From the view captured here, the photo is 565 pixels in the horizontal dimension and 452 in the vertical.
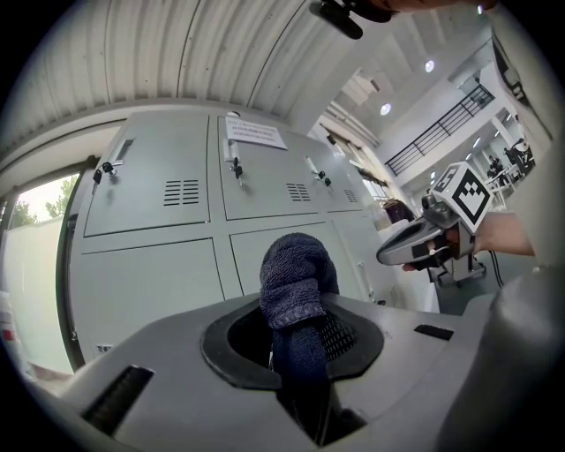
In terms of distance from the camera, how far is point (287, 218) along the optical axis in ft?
1.05

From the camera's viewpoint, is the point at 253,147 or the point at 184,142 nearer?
the point at 184,142

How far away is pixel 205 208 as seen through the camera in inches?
9.26

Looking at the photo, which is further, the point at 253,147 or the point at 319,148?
the point at 319,148

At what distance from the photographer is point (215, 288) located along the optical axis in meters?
0.19

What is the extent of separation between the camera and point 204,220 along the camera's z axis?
22.6 centimetres

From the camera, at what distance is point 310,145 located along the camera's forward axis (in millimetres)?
583

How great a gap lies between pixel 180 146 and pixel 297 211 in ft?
1.15

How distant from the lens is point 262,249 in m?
0.26

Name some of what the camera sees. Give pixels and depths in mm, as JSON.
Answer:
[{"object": "white sheet", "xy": [254, 132], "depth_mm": 418}, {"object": "dark blue cloth", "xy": [297, 274], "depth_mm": 79}]

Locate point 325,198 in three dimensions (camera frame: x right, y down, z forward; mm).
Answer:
(137, -92, 437)

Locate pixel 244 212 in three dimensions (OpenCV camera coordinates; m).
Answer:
(-0.086, -0.027, 0.273)

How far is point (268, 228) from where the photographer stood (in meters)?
0.28

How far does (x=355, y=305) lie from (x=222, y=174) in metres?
0.34

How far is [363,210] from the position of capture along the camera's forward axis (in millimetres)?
544

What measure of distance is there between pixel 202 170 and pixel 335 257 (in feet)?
1.29

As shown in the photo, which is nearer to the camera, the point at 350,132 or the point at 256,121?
the point at 256,121

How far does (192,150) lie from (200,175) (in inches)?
3.65
